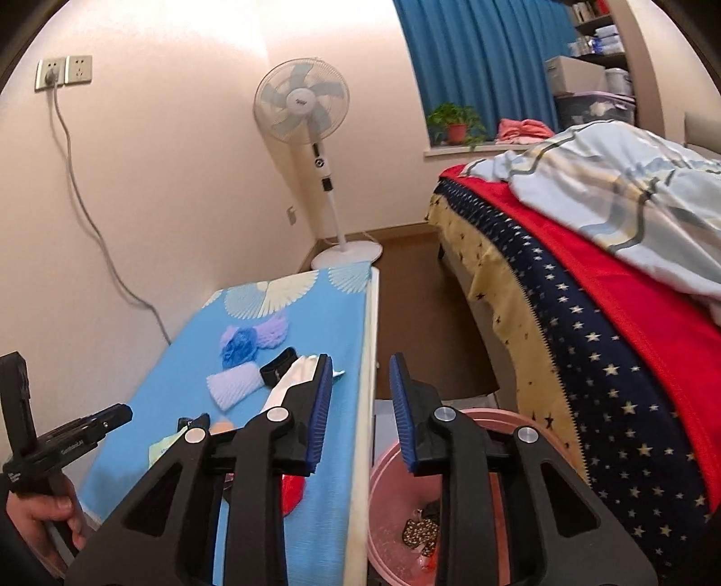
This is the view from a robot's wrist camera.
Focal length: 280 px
Query: Compute the norm of the vector from the bed at (586, 361) to the pink bin at (397, 532). Tell me briefly.
Result: The bed at (586, 361) and the pink bin at (397, 532) are 381 millimeters apart.
Query: Is the pink bin at (397, 532) in excess of 100 millimeters from the lens? (yes/no)
Result: Yes.
Query: I need to know if the spot at pixel (203, 284) is closer than 300 millimeters to the camera. (yes/no)
Result: No.
Query: What depth would a depth sensor at the camera report for the spot at pixel (244, 82)? Tell me briefly.
Result: The depth of the spot at pixel (244, 82) is 896 millimeters.
Query: How far off is the bed at (586, 361) from whoever took this picture? Tell me briefly.
Result: The range from the camera to the bed at (586, 361) is 188 millimeters.
